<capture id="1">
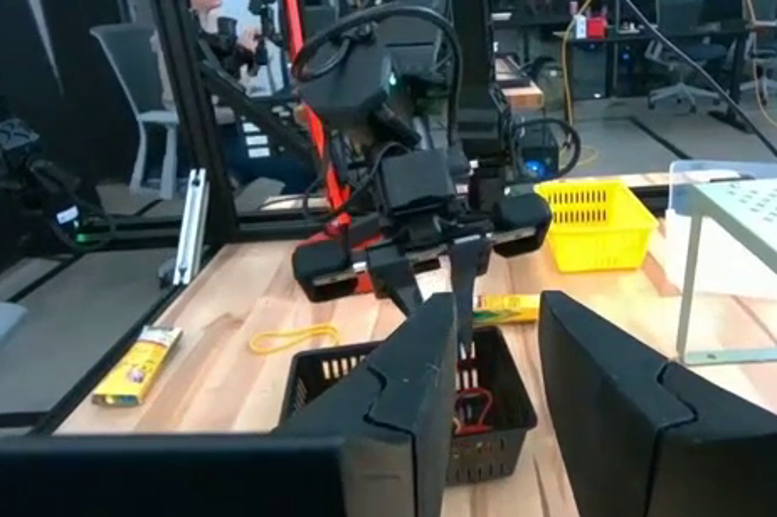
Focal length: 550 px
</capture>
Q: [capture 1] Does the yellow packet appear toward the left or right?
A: left
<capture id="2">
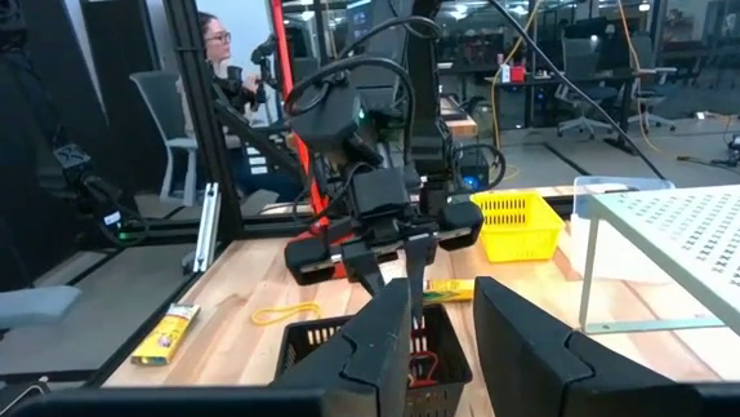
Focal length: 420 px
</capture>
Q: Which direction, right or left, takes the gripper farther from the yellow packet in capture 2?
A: right
